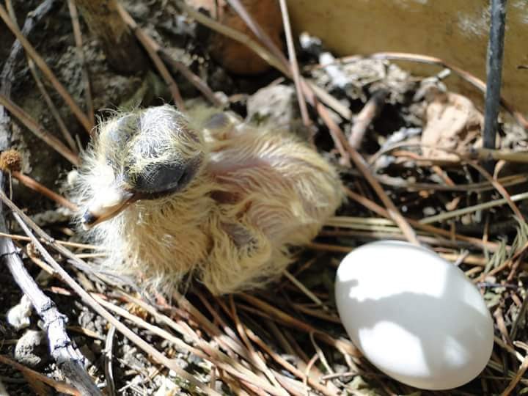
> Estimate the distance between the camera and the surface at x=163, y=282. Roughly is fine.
I'd estimate 6 in.
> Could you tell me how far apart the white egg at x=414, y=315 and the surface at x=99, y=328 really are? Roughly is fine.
Estimated: 2 in.
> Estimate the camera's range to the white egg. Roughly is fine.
The depth is 6 in.
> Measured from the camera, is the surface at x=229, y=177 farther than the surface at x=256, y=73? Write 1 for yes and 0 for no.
0
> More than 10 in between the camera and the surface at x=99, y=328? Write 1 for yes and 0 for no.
0
